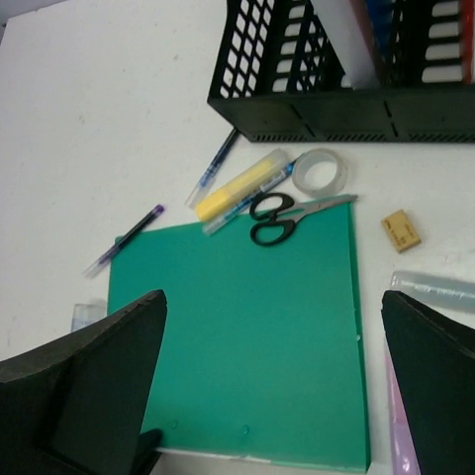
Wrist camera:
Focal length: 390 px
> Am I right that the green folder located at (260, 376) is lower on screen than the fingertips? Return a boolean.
true
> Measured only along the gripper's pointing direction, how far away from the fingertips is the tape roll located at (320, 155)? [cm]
around 24.0 cm
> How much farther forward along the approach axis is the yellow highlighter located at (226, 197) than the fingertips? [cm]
around 23.2 cm
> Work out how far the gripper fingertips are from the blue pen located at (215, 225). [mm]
around 293 mm
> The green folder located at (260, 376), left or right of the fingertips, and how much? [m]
0.014 m left
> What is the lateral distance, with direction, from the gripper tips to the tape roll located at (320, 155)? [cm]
4.6 cm right
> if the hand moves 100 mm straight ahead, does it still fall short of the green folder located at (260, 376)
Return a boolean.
false
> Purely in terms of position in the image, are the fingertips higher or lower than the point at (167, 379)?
higher
